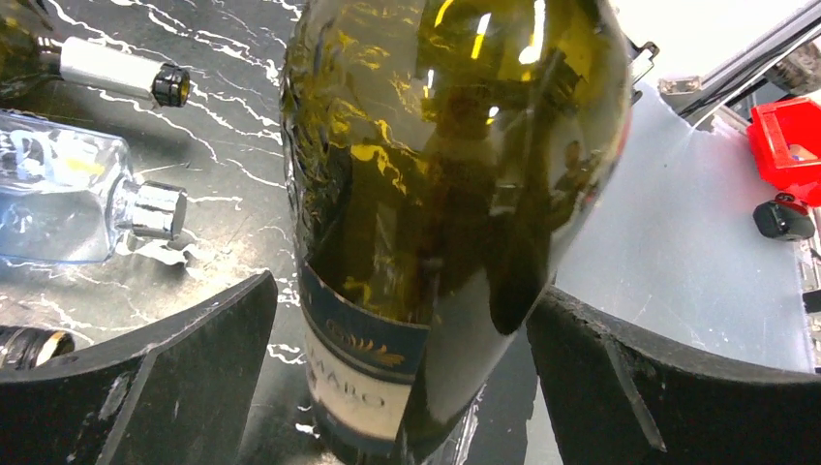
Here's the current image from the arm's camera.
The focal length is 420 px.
Looking at the label at (363, 348) and the wine bottle at (454, 99), the one closer to the robot's fingers is the label.
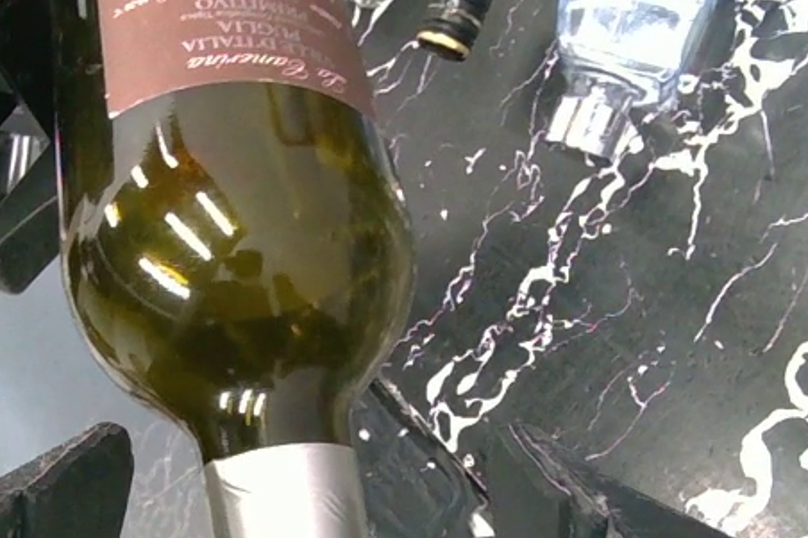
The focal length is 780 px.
Looking at the bottle at (236, 240) and the label, the one closer to the robot's fingers is the bottle.
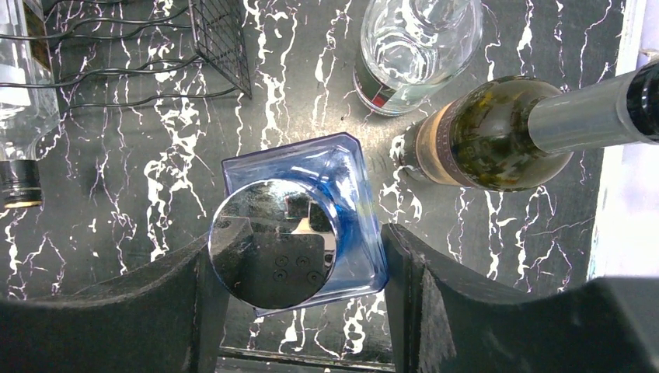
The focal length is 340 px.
Looking at the bottle at (420, 33) and the black cap at (19, 171), the one closer to the robot's fingers is the bottle.
